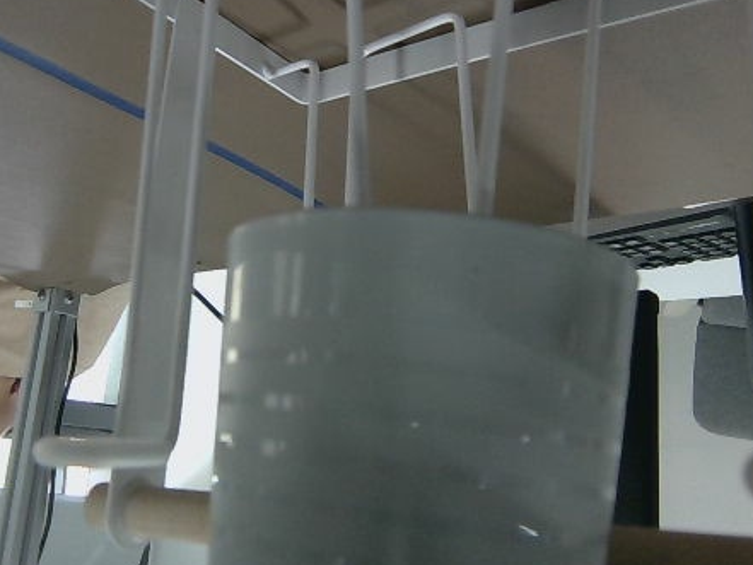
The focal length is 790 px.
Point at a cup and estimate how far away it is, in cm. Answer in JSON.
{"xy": [426, 431], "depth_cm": 10.6}
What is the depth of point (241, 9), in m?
0.284
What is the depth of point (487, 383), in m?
0.107
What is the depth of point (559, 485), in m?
0.110
